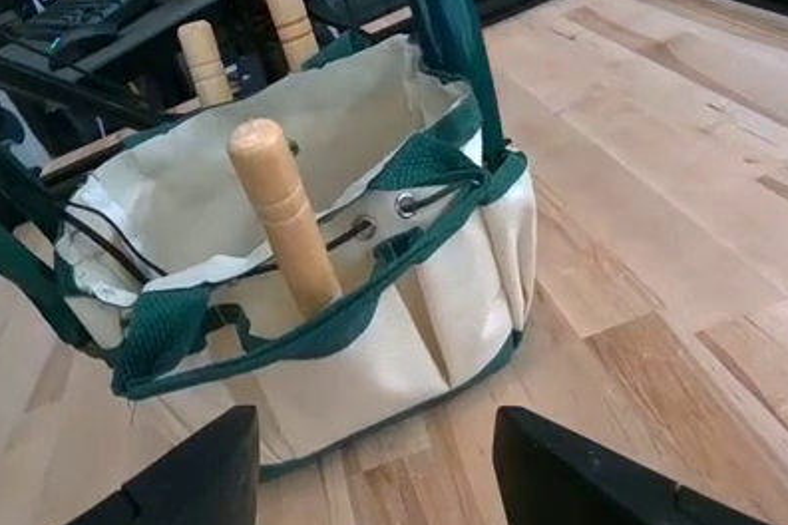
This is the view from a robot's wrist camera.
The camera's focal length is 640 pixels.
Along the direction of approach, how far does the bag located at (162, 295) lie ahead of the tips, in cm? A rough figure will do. 12 centimetres
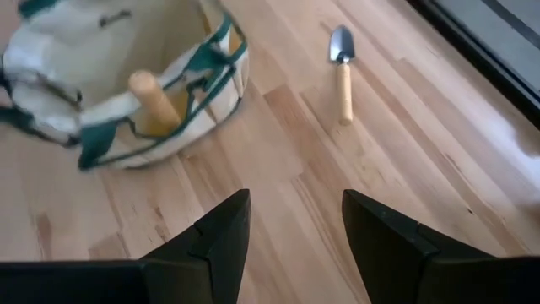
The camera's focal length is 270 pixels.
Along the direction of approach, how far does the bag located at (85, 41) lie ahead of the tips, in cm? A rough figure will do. 19 centimetres
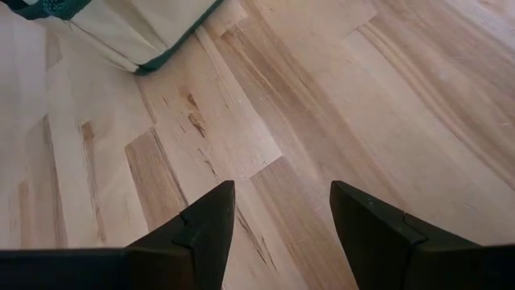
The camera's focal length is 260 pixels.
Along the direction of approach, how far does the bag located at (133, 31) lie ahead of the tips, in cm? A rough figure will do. 15 centimetres
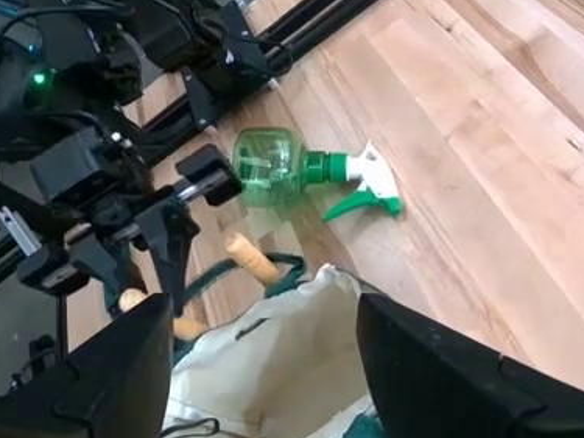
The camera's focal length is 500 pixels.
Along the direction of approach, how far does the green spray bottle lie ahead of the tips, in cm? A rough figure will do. 42 centimetres
